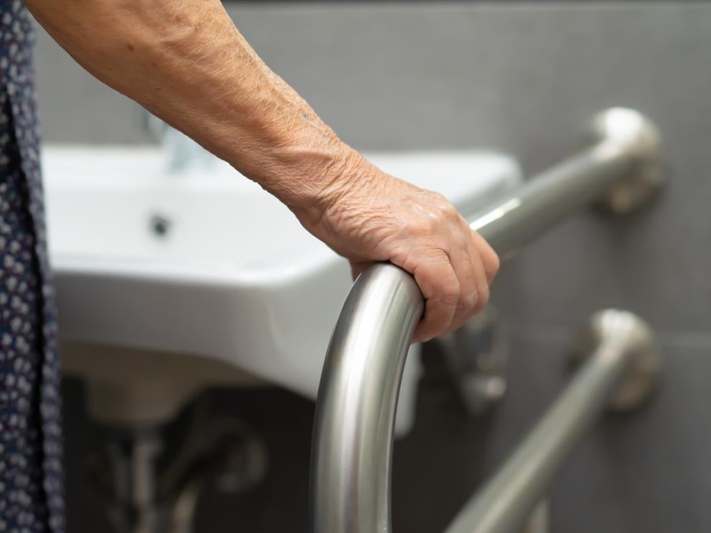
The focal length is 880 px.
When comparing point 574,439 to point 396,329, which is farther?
point 574,439

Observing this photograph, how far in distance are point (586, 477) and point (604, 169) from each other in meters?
0.37

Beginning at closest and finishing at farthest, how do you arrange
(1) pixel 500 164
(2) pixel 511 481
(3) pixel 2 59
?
(3) pixel 2 59, (2) pixel 511 481, (1) pixel 500 164

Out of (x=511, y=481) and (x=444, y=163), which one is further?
(x=444, y=163)

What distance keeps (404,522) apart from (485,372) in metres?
0.22

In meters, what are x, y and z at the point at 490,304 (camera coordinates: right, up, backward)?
(0.13, -0.04, -0.86)

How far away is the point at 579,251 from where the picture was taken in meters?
0.89

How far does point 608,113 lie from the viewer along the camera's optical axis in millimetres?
844

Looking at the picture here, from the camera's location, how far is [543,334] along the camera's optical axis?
91cm

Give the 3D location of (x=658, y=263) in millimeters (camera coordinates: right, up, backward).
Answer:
(299, 3, -871)

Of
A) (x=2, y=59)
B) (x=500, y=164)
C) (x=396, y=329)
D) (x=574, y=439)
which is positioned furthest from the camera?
(x=500, y=164)

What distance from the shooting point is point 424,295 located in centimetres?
35

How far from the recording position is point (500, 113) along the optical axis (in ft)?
2.86

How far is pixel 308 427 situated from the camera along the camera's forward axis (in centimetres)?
100

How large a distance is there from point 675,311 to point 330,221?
0.60 meters

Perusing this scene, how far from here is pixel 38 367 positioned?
480 millimetres

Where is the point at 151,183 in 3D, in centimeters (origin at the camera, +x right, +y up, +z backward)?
(-20, 8, -85)

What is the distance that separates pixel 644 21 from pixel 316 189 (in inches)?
22.3

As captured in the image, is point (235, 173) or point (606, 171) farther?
point (235, 173)

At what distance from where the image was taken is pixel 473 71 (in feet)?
2.85

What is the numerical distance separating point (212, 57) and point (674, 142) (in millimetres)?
619

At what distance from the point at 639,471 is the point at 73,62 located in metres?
0.74

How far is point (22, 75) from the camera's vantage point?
47 cm
